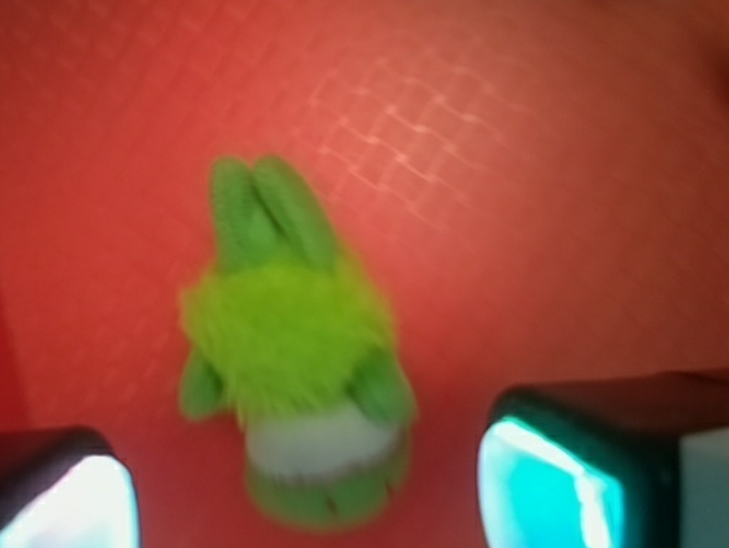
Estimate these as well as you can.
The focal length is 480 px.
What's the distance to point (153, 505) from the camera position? 11.1 cm
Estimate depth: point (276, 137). 11.1 cm
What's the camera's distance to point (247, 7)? 11.0 cm
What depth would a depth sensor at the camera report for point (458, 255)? 11.3 cm
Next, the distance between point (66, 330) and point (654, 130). 14.8 cm
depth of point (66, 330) 10.9 cm
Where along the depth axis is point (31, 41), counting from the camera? 10.7 cm
